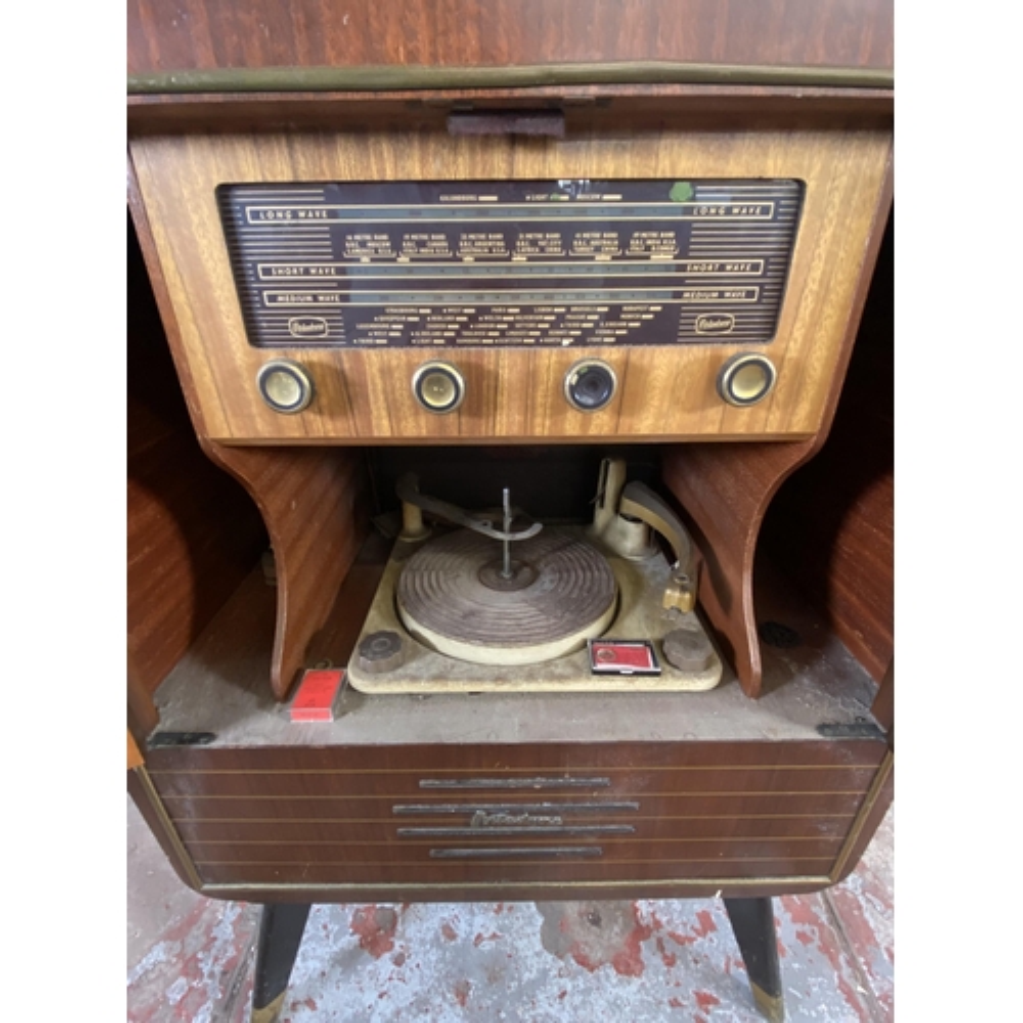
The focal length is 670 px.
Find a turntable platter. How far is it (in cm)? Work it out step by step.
Pixel: (510, 604)
Endpoints: (397, 598), (616, 596)
Apparent size = sqrt((616 - 397)**2 + (598 - 596)**2) = 219 px
True size ~ 20.9 cm
Distance = focal length * true size / apparent size = 670 * 20.9 / 219 = 63.9 cm
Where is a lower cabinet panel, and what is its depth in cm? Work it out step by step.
Pixel: (516, 813)
Endpoints: (166, 813), (860, 807)
Apparent size = sqrt((860 - 166)**2 + (813 - 807)**2) = 694 px
True size ~ 59.3 cm
Distance = focal length * true size / apparent size = 670 * 59.3 / 694 = 57.2 cm
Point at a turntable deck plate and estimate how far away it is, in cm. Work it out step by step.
Pixel: (545, 674)
Endpoints: (352, 657), (704, 633)
Apparent size = sqrt((704 - 352)**2 + (657 - 633)**2) = 353 px
True size ~ 30.9 cm
Distance = focal length * true size / apparent size = 670 * 30.9 / 353 = 58.6 cm
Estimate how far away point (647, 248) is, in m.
0.449
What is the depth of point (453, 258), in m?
0.451
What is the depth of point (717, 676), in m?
0.578
